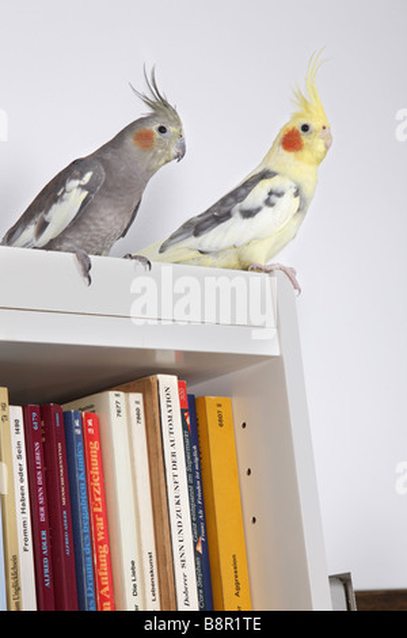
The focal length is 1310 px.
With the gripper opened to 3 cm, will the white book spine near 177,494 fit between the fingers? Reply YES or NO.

YES

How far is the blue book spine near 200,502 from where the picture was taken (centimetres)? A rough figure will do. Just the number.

99

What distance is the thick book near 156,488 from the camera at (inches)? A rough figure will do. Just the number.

38

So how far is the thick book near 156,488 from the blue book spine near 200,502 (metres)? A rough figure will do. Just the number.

0.05

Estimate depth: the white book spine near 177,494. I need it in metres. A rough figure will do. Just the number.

0.96

